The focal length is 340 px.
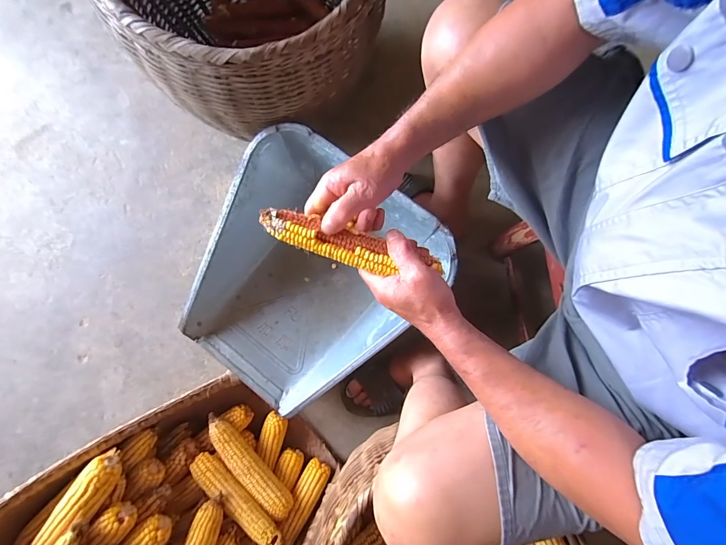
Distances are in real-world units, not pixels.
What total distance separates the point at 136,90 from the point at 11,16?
17.60 inches

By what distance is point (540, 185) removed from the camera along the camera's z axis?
44.6 centimetres

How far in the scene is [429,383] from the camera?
498 mm

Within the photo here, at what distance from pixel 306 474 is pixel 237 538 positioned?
0.496ft

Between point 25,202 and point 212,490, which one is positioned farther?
point 25,202

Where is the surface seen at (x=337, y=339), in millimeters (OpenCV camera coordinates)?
(-55, 144, 743)

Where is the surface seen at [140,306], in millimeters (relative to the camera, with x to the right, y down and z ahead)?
(-515, 79, 800)

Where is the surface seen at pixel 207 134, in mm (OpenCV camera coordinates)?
(-388, -342, 859)

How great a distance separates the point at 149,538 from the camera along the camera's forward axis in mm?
530

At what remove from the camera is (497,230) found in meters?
0.829

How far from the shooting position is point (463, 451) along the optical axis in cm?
33.6

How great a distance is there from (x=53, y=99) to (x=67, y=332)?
593 mm

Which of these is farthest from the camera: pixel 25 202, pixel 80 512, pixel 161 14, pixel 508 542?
pixel 25 202

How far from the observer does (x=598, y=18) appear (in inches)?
11.24

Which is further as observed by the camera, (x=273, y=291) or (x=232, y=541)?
(x=273, y=291)

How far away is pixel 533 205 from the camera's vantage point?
18.12 inches

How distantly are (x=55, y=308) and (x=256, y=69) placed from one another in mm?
728

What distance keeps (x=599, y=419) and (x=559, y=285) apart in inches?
13.60

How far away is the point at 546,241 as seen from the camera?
469mm

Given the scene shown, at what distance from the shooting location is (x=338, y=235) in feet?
1.232

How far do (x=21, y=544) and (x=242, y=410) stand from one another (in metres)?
0.359

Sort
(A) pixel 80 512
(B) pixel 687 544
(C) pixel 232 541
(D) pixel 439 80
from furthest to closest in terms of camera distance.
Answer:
(C) pixel 232 541, (A) pixel 80 512, (D) pixel 439 80, (B) pixel 687 544

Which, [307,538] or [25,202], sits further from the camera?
[25,202]
